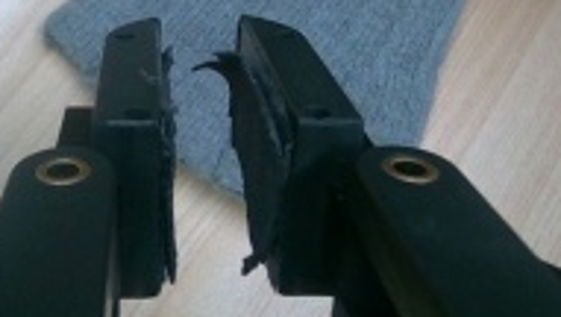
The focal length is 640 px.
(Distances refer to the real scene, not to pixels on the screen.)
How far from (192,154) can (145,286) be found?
10.5 cm

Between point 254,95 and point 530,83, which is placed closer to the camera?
point 254,95

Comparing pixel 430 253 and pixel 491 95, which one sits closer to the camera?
pixel 430 253

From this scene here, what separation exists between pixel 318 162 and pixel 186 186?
11.3cm

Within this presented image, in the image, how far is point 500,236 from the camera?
0.230ft

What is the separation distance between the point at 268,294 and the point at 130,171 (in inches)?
4.72

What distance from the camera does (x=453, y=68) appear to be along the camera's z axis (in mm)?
231

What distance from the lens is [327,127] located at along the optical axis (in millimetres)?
83

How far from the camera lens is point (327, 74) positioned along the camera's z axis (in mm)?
93

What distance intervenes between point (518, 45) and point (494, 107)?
27mm

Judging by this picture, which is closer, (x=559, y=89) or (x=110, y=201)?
(x=110, y=201)

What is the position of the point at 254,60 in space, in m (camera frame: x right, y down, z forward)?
(-0.004, -0.016, 0.102)

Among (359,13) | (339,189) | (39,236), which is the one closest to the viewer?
(39,236)

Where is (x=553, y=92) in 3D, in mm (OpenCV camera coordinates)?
(93, -24, 241)

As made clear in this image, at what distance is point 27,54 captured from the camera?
0.603 feet

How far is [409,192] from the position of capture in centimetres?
7.6

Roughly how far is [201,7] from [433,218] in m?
0.145

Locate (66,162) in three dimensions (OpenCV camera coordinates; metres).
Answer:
(-0.026, 0.001, 0.074)

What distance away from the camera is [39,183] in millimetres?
70

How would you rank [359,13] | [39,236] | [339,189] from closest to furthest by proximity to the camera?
[39,236]
[339,189]
[359,13]

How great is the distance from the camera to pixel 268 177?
91mm

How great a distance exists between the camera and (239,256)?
193 mm

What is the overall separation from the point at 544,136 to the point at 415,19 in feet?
0.191
